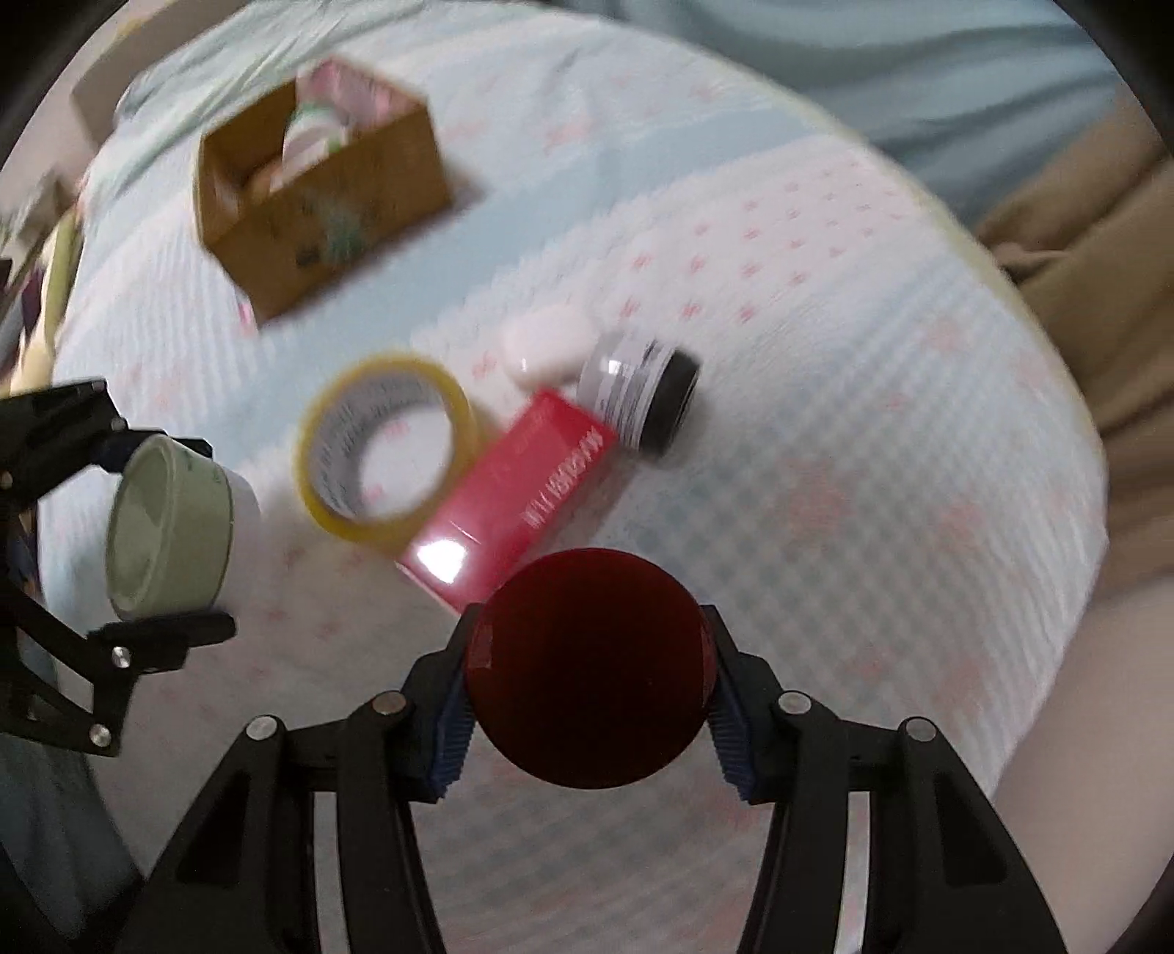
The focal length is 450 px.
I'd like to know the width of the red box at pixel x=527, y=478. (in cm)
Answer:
4.7 cm
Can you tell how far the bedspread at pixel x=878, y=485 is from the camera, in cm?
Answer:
25.1 cm
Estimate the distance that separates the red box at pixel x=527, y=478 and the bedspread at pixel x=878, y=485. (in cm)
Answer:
22.1 cm
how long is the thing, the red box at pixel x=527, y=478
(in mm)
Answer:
113 mm
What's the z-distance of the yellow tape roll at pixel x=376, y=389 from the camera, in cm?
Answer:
22.6 cm
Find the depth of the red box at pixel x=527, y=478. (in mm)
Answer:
210 mm
